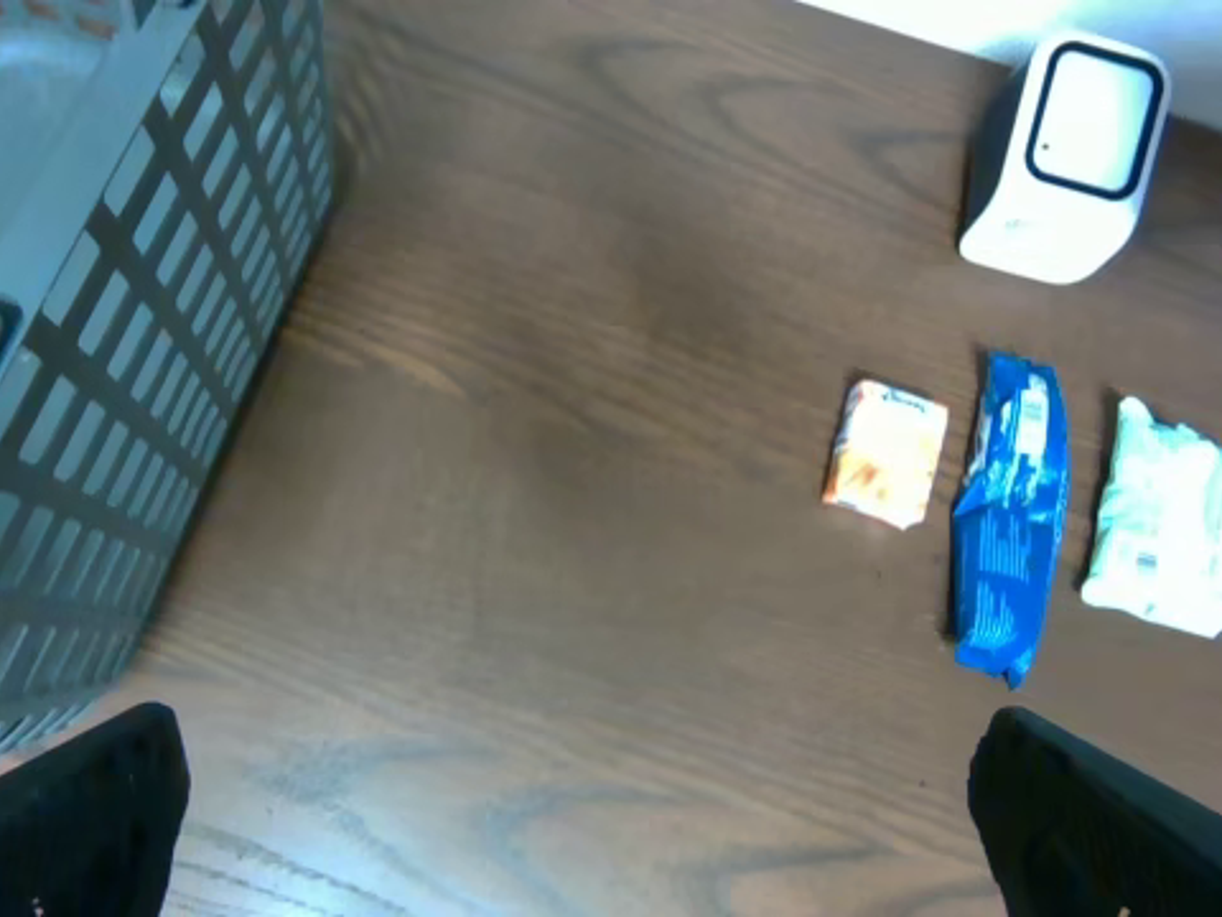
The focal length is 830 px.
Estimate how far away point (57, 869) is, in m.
0.077
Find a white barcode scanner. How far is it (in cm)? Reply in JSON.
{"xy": [1067, 136], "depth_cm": 48.2}
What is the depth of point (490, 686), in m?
0.440
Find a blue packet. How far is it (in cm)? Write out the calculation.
Pixel: (1017, 480)
Edge pixels: (977, 668), (1041, 367)
Apparent span = sqrt((1041 - 977)**2 + (668 - 367)**2) = 308 px
True span ~ 18.2 cm
Distance = focal length * true span / apparent span = 830 * 18.2 / 308 = 49.0 cm
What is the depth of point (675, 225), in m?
0.524
